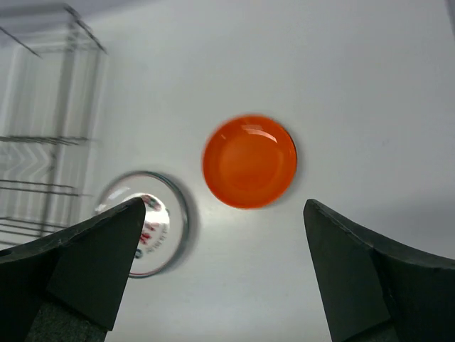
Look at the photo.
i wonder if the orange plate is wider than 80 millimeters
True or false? True.
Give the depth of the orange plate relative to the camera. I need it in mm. 463 millimeters.
